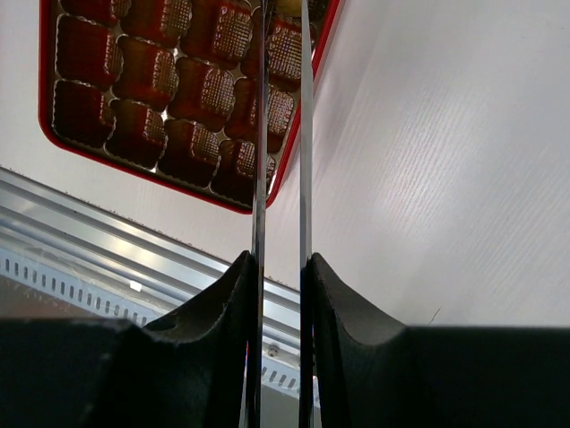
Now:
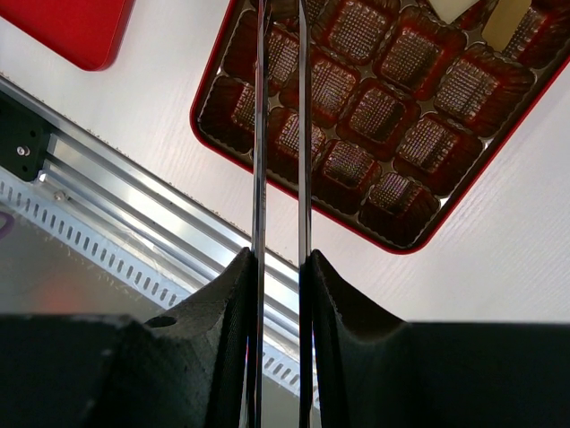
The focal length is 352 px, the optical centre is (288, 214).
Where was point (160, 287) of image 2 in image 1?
[85, 293]
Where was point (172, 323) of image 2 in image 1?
on the gripper
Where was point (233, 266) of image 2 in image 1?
on the gripper
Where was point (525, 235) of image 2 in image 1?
[385, 179]
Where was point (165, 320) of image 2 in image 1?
on the gripper
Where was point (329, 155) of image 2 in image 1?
[190, 138]
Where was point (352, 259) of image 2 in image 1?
[243, 232]
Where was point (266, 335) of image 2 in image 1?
hidden
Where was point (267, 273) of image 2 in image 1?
[173, 260]
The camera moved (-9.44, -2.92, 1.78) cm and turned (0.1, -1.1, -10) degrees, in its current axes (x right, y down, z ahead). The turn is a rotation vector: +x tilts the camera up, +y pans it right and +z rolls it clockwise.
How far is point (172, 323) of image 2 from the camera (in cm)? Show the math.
In image 1: it moves with the camera, so can't triangulate
Depth ≈ 7.2 cm
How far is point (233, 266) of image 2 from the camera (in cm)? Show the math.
In image 1: it moves with the camera, so can't triangulate
Depth ≈ 12.0 cm
